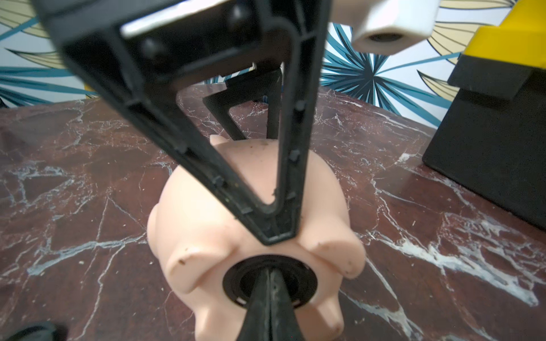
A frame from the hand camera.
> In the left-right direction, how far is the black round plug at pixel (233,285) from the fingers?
1.6 cm left
